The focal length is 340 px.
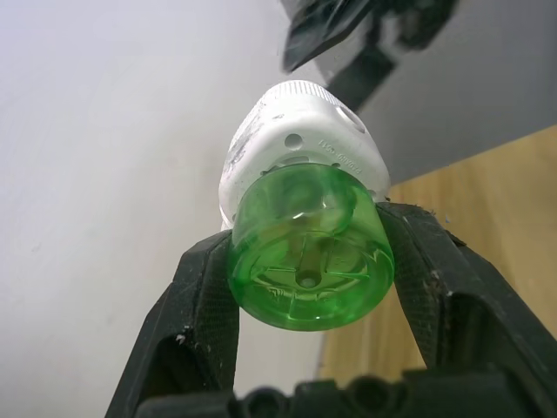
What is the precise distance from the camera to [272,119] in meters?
0.101

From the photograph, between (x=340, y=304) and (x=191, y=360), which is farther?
(x=340, y=304)

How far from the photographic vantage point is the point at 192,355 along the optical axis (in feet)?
0.208

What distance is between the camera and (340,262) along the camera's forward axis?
0.086 meters

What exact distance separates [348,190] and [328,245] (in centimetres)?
1.6

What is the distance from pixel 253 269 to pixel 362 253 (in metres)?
0.027

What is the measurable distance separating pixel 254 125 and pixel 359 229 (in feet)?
0.160

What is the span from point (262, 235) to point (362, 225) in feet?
0.079

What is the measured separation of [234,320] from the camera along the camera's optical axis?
8.8cm

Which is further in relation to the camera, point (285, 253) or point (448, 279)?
point (285, 253)

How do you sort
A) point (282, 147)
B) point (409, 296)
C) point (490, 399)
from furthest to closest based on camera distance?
point (282, 147), point (409, 296), point (490, 399)

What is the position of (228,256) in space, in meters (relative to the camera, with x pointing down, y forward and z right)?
(0.012, 0.088, -0.013)

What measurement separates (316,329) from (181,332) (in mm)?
47

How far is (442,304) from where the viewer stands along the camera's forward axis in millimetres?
61

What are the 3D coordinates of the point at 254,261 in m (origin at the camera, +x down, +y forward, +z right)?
(0.013, 0.083, -0.006)

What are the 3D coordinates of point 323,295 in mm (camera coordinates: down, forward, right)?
(24, 93, 12)

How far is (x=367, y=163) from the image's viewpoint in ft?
0.352

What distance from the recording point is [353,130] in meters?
0.105

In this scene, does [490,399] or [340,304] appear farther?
[340,304]

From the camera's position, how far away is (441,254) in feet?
0.224

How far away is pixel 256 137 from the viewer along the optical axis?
0.339 ft

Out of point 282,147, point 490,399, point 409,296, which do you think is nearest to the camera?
point 490,399
